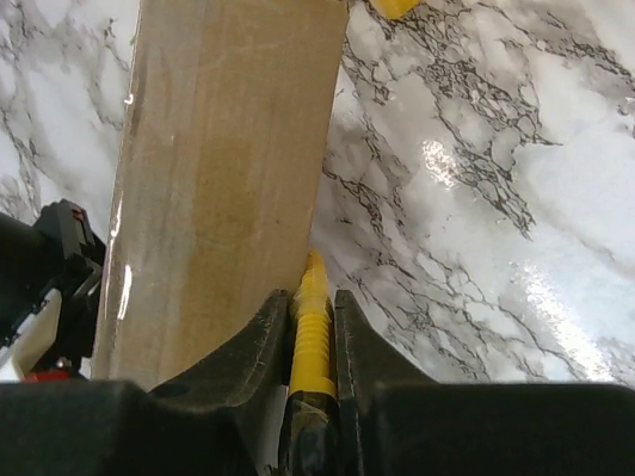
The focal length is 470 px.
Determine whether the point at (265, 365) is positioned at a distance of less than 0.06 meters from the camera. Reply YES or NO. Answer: NO.
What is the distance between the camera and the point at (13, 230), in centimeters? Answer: 22.8 centimeters.
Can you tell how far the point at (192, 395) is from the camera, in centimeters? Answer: 7.1 centimeters.
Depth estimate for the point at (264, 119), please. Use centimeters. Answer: 14.8 centimeters.
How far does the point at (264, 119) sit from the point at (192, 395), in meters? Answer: 0.098 meters.
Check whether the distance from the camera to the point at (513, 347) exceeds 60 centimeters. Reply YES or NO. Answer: NO.
